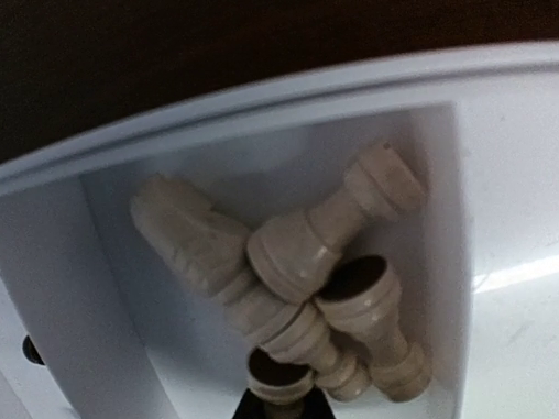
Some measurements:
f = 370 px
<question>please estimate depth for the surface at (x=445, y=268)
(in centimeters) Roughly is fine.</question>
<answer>Approximately 7 cm.</answer>
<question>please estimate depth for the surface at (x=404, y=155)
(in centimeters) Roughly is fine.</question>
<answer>Approximately 7 cm.</answer>
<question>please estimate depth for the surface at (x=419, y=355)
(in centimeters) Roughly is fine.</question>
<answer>Approximately 8 cm.</answer>
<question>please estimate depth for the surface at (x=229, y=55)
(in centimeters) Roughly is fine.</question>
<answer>Approximately 7 cm.</answer>
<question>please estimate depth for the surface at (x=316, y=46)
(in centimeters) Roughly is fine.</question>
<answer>Approximately 7 cm.</answer>
